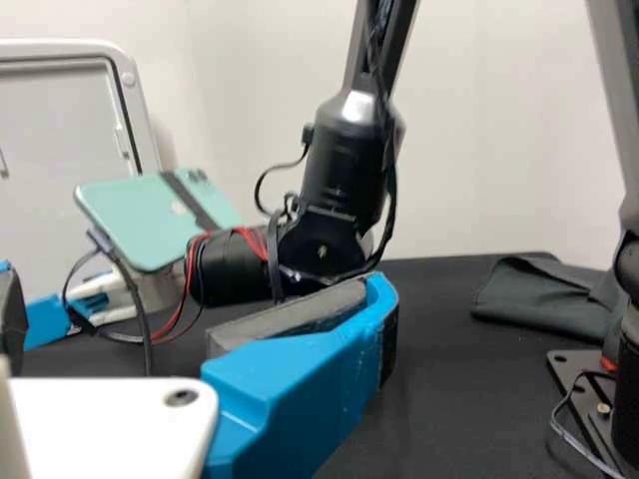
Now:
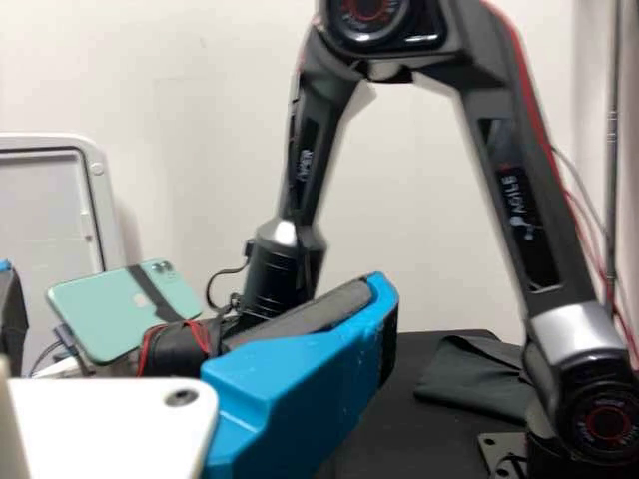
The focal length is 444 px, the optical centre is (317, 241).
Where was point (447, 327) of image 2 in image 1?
[505, 249]
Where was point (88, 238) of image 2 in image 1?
[125, 155]
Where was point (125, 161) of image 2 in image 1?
[156, 74]
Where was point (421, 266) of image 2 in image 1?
[477, 184]
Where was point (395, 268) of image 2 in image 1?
[448, 187]
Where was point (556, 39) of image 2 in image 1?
out of view
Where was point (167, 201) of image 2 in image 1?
[202, 118]
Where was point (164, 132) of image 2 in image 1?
[195, 40]
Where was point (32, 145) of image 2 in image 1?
[59, 52]
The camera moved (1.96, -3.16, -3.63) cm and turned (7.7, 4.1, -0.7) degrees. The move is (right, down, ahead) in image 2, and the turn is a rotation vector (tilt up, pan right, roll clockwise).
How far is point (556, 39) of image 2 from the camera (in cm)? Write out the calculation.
Match in image 1: out of view, so can't triangulate
Estimated depth ≈ 64.1 cm
